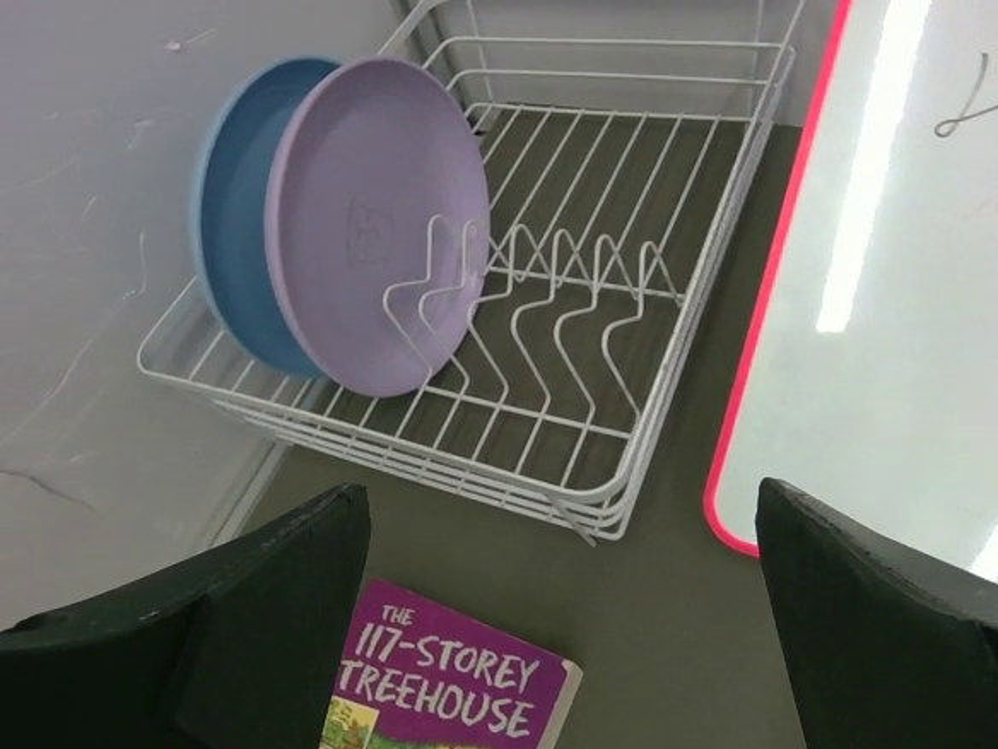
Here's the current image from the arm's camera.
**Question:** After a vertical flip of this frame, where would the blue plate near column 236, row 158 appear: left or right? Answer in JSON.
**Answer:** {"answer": "left"}

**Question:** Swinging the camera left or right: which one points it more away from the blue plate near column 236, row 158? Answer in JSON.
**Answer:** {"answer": "right"}

